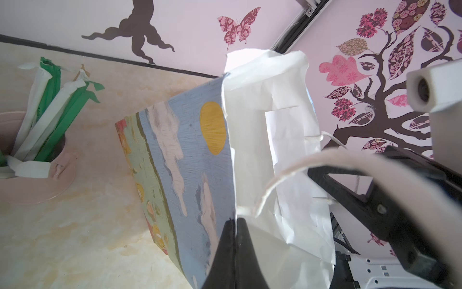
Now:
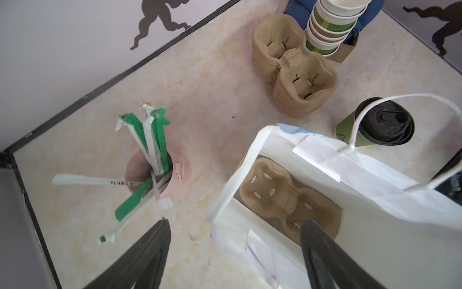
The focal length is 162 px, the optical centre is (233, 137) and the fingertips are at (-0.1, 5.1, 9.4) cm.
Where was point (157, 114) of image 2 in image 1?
[91, 84]
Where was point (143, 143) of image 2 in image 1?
[40, 105]
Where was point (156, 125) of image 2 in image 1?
[80, 95]
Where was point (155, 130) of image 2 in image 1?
[74, 99]
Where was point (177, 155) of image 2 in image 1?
[72, 147]
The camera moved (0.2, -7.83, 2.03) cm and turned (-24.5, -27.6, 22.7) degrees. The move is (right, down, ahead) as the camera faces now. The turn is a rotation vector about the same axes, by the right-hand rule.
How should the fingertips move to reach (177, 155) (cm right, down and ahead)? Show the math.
Same point in image 1: (72, 147)
Lens distortion: small
Without the rotation = (72, 147) rotated by (24.5, 27.6, -22.7) degrees = (181, 117)
Disparity in y = 117 - 155 = -38 px
Pixels from centre = 117 - 137 = -20 px
Depth = (focal length * move down - pixels from centre * move ahead) / disparity = (162 * (-7.83) - (-20) * 2.03) / (-38) = (-1268.46 - (-40.6)) / (-38) = -1227.86 / (-38) = 32.3 cm
Right of the camera: about -11.3 cm
Down from the camera: about 3.3 cm
Offset = (right, down, depth) - fingertips = (-11.3, 3.3, 32.3) - (-0.1, 5.1, 9.4) = (-11.2, -1.8, 22.9) cm
Would closing now pinch that exact spot? no
